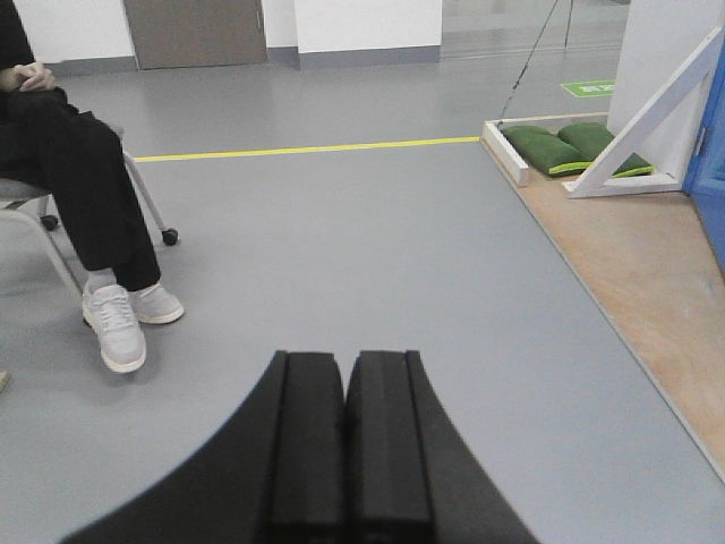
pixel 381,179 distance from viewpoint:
2.26 m
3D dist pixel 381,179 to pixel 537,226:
0.66 m
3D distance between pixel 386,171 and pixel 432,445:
2.25 m
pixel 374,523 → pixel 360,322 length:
1.43 m
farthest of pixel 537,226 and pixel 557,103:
pixel 557,103
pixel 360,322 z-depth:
1.51 m
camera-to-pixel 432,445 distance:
0.10 m
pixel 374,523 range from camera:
0.08 m
